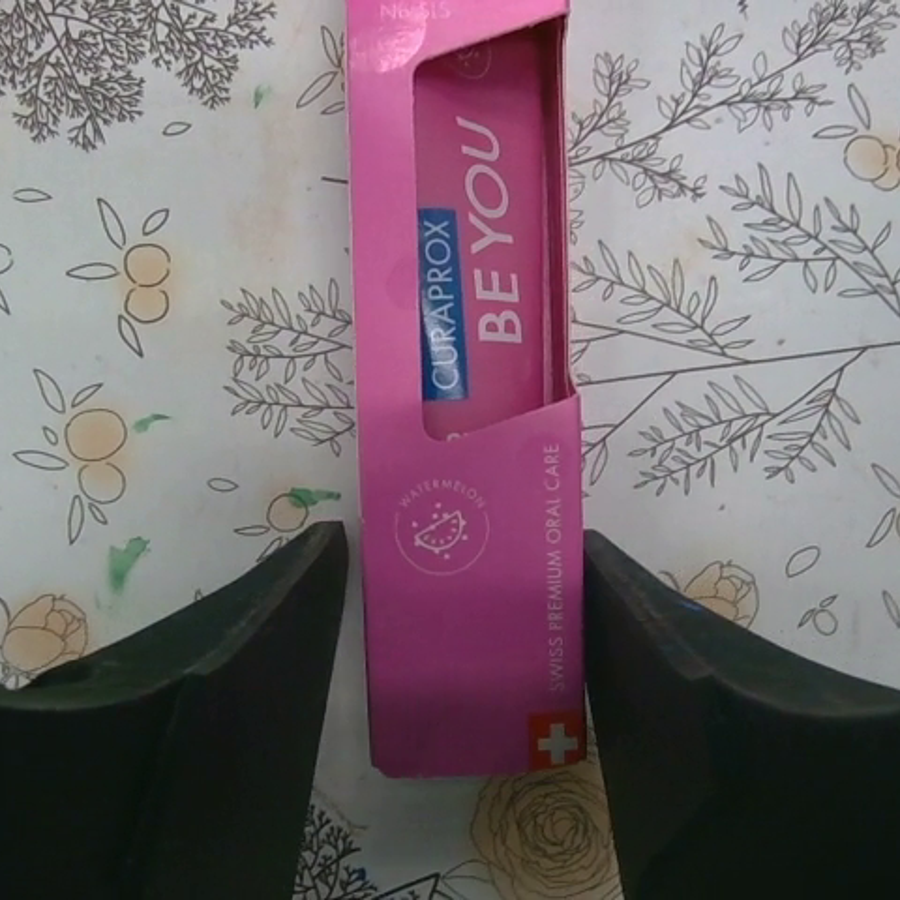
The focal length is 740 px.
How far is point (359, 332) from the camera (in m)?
0.116
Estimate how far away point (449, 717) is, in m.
0.122
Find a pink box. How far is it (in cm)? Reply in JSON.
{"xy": [465, 394], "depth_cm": 12.3}
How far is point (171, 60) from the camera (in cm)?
14.9
